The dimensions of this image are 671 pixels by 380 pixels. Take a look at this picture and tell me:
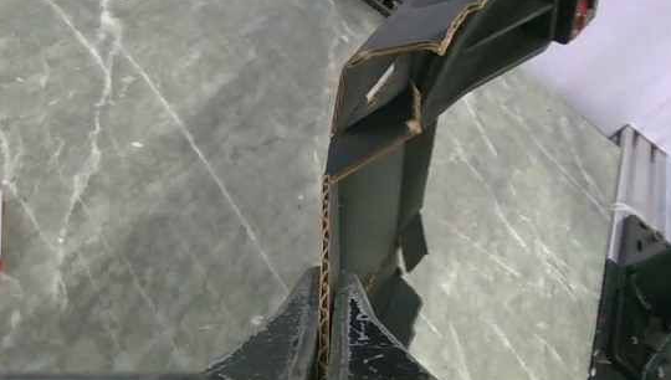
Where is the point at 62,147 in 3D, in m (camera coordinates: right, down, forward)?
(-0.154, -0.024, 0.311)

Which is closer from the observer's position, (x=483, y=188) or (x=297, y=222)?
(x=297, y=222)

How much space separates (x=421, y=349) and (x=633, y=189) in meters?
0.39

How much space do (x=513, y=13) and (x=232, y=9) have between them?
276 millimetres

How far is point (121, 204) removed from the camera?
1.004ft

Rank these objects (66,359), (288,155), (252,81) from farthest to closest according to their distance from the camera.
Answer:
(252,81)
(288,155)
(66,359)

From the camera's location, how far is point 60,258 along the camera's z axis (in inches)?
10.75

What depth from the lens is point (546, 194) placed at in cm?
50.5

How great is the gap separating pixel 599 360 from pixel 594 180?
22.8cm

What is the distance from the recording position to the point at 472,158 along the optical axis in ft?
1.59

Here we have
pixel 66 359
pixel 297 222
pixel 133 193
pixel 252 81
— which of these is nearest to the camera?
pixel 66 359

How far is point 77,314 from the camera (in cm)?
26.0

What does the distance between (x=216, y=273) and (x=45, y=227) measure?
3.55 inches

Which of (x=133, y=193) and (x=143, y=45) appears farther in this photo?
(x=143, y=45)

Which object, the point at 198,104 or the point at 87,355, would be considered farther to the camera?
the point at 198,104

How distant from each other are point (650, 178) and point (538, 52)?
46.7 centimetres

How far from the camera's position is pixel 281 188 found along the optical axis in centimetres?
36.4

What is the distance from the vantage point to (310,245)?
1.138 feet

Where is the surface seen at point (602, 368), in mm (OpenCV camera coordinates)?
(206, 138, 398)

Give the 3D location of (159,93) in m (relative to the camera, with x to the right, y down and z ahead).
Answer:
(-0.117, -0.064, 0.366)

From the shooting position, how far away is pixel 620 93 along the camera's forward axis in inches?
26.11

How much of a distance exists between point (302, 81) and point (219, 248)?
7.03 inches

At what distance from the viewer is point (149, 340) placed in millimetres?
268
